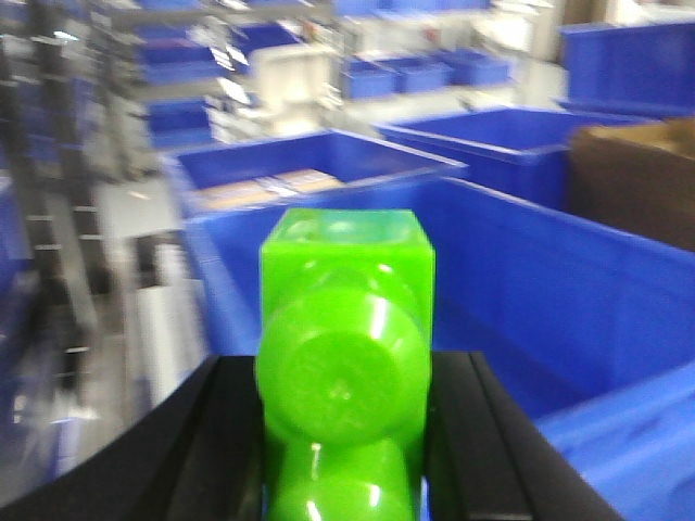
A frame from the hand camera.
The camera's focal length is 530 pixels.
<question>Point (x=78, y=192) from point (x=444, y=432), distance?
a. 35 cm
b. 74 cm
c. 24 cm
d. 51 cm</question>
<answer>b</answer>
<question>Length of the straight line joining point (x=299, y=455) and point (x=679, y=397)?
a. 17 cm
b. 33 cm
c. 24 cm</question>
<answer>c</answer>
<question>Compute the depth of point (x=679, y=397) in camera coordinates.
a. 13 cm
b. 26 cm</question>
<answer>b</answer>
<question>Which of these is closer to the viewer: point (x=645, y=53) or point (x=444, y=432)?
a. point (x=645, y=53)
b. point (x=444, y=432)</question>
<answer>b</answer>
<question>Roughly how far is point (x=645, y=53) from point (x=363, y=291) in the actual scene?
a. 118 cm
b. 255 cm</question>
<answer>a</answer>
